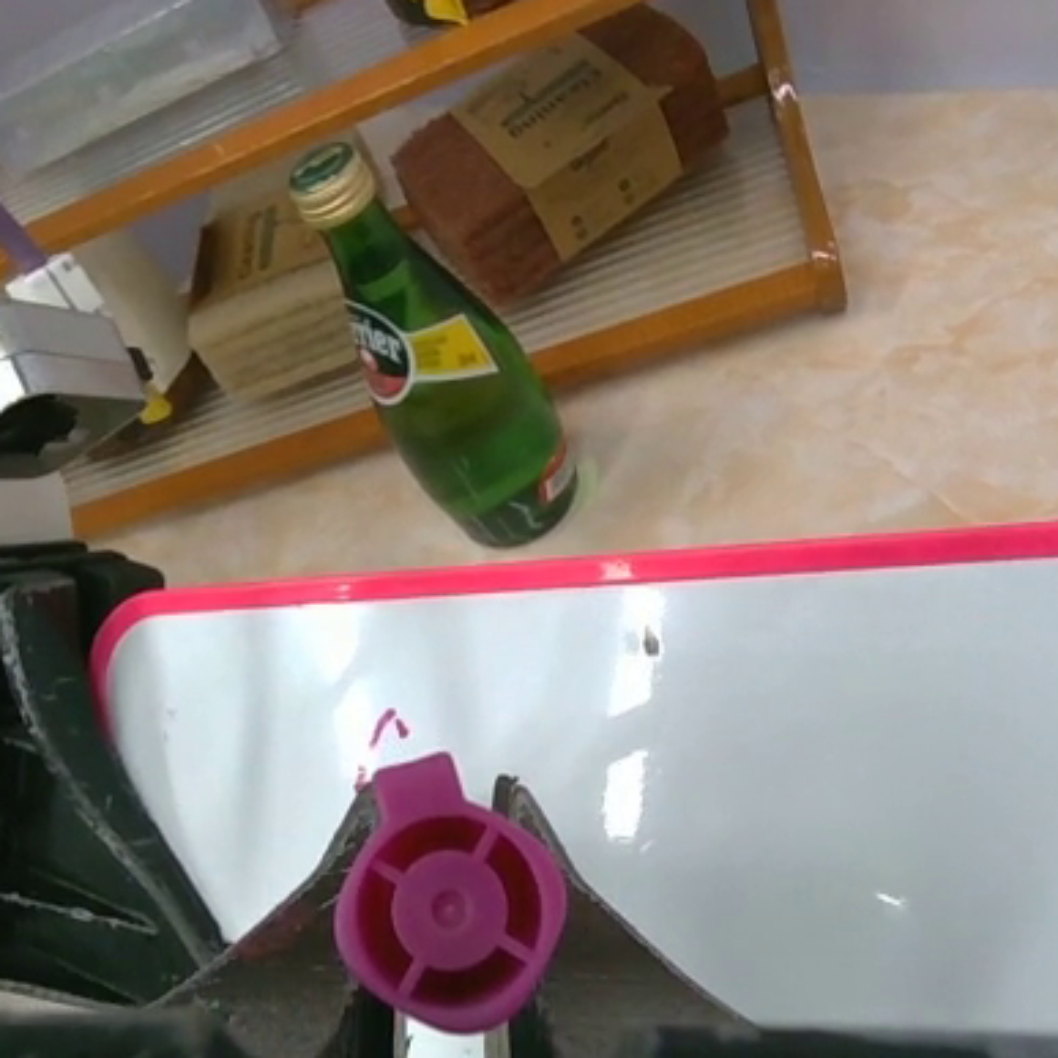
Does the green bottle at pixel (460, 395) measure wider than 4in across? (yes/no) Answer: no
